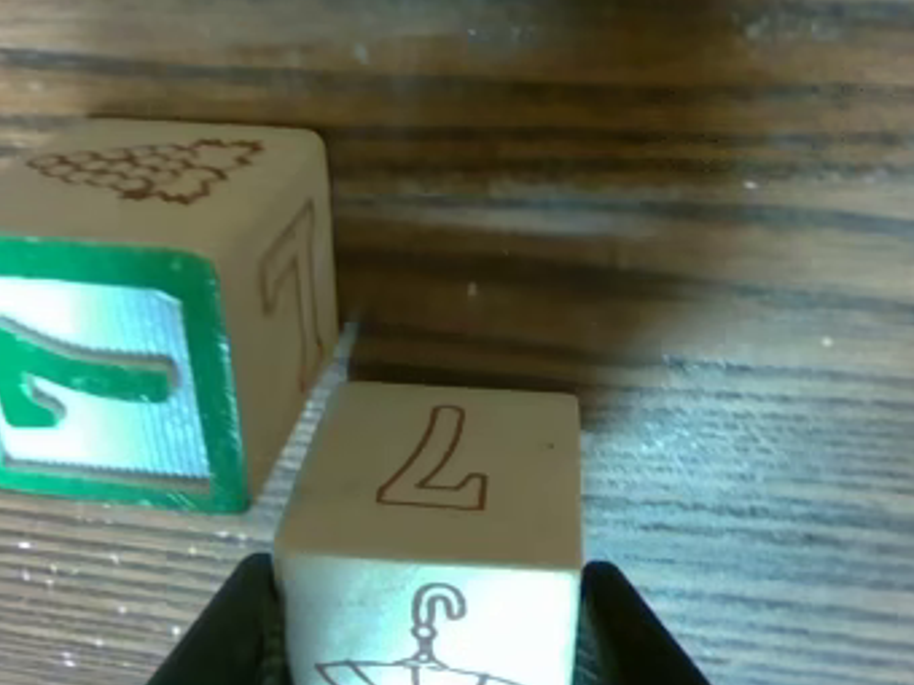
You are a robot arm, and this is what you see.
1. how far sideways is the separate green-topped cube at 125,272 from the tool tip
Should be 1.1 inches to the left.
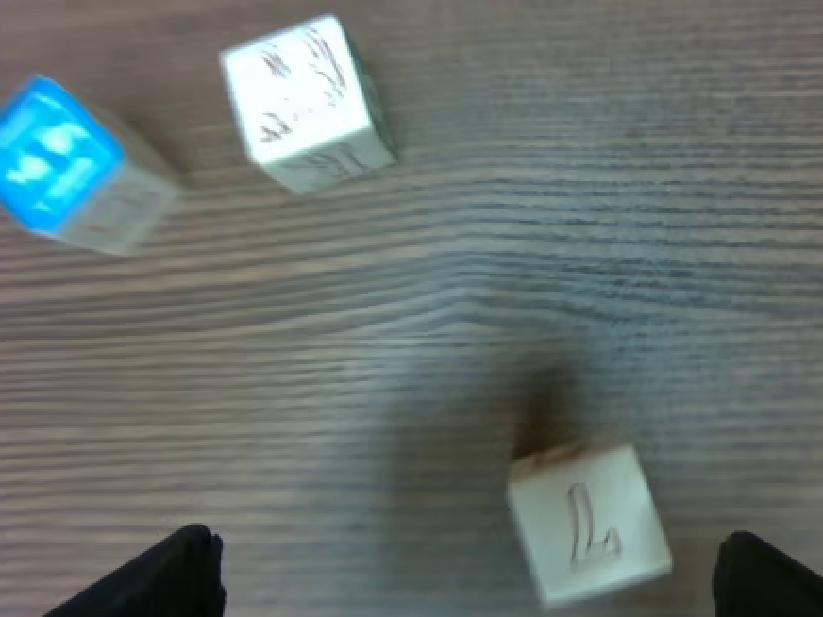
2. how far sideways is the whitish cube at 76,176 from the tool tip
Should be 3.9 inches to the left.
